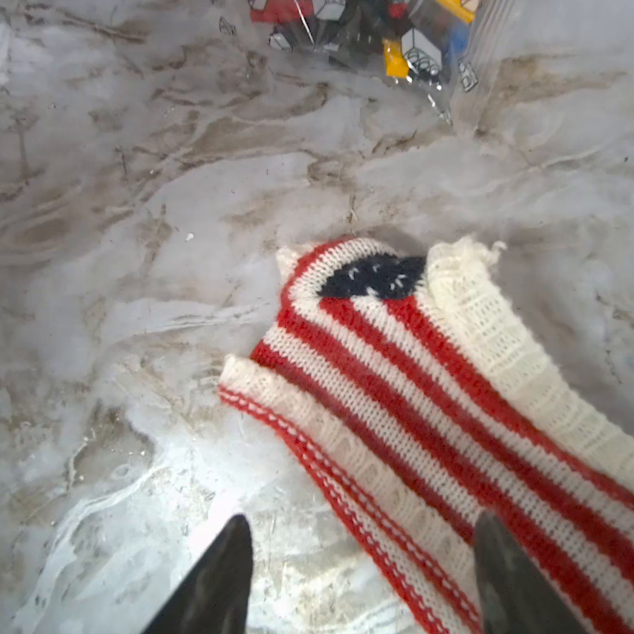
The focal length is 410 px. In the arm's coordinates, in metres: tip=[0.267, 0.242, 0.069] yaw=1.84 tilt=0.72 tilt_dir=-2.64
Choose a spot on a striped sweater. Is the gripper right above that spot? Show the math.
Striped sweater: at (451, 384)
Where the gripper would land: (382, 499)
Offset right in the image ≈ 0.023 m
Offset up in the image ≈ 0.033 m
Image right, in the arm's axes = (cos(yaw), sin(yaw)) = (cos(1.84), sin(1.84)) = (-0.266, 0.964)
Image up, in the arm's axes = (-sin(yaw), cos(yaw)) = (-0.964, -0.266)
Move = offset right · image right + offset up · image up = 0.023 · (-0.266, 0.964) + 0.033 · (-0.964, -0.266) = (-0.038, 0.013) m
Goal = tip + move = (0.267, 0.242) + (-0.038, 0.013) = (0.229, 0.255) m
Length of the move = √((-0.038)² + 0.013²) = 0.040 m
Lined up (within 0.02 m)? 0.040 ≥ 0.02, so no
